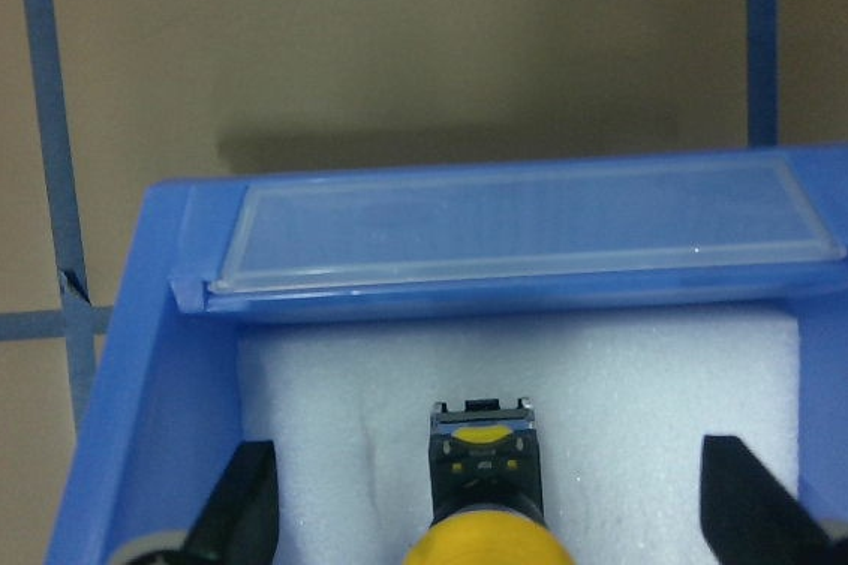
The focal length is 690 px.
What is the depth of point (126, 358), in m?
0.16
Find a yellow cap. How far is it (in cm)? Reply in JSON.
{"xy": [480, 535], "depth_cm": 13.6}
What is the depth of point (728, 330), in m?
0.21
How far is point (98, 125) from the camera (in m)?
0.23
